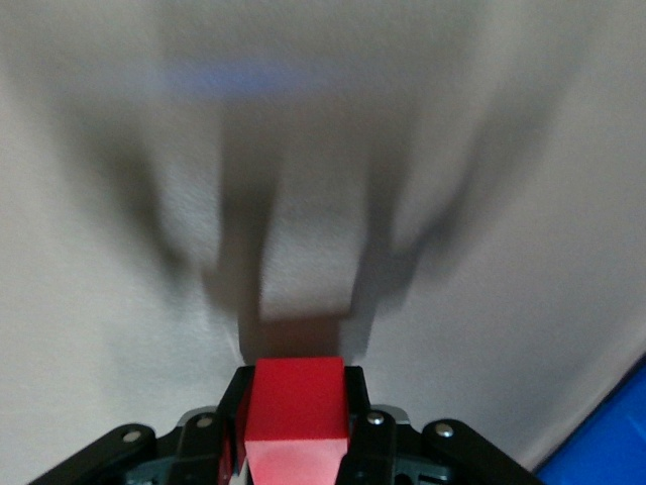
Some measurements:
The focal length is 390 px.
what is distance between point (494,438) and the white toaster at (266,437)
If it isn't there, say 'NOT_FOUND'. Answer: NOT_FOUND
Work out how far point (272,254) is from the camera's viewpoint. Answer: 13.3 cm
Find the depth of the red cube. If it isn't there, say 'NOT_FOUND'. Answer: 13.5 cm
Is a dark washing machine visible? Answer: No
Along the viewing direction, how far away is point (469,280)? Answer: 15.0 cm
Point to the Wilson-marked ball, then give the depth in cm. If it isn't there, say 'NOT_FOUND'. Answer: NOT_FOUND
